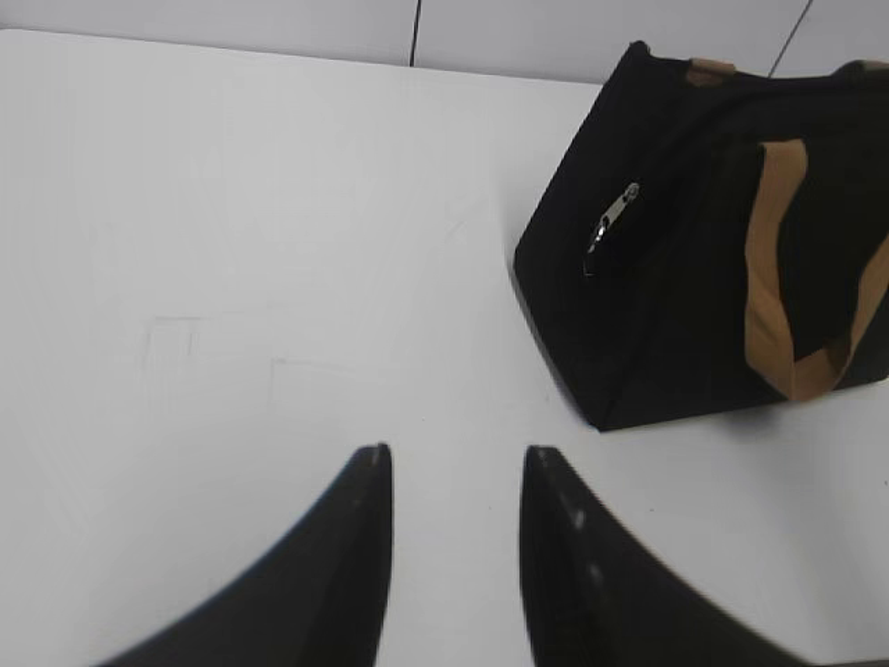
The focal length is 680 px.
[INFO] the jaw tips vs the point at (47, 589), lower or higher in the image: higher
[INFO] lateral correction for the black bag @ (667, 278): right
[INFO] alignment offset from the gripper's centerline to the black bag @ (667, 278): right 109 millimeters and down 34 millimeters
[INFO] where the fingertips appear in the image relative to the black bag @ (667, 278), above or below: below
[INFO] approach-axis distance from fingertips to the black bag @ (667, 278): 236 millimeters
